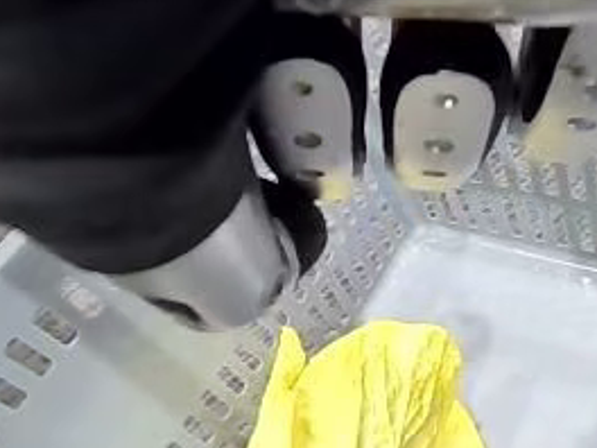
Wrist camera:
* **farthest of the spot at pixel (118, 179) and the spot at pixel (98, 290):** the spot at pixel (98, 290)
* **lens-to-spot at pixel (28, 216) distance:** 74 mm
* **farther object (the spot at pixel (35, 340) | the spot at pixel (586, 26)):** the spot at pixel (35, 340)
